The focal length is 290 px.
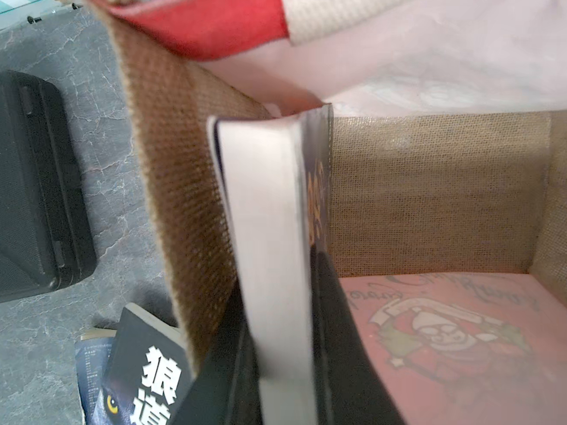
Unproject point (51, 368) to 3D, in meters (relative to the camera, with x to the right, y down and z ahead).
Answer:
(-0.258, 0.161, 0.319)

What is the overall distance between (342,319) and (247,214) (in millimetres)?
32

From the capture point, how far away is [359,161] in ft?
0.775

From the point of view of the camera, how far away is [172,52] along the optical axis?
6.0 centimetres

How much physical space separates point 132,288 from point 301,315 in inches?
12.33

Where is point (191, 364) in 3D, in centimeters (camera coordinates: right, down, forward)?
(-2.2, 3.3, 6.9)

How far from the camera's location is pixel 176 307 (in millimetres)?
66

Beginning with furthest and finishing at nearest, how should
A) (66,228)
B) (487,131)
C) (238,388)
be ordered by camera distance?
(66,228) → (487,131) → (238,388)

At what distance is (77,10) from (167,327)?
382 millimetres

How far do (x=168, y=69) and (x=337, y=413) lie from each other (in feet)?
0.235

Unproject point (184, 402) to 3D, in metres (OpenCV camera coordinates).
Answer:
(-0.020, 0.034, 0.058)

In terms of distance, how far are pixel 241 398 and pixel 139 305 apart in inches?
11.95

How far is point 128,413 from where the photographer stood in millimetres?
308

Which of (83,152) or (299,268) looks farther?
(83,152)

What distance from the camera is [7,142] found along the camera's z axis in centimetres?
28.1

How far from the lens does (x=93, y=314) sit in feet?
1.057

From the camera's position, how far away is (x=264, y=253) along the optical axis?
2.49 inches

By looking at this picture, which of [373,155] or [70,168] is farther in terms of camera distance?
[70,168]

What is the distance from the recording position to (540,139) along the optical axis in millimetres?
219

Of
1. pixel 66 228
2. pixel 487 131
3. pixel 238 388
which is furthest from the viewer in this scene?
pixel 66 228

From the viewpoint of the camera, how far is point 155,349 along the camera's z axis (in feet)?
0.987

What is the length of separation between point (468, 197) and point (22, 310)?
0.471 meters

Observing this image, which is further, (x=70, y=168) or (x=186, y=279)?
(x=70, y=168)
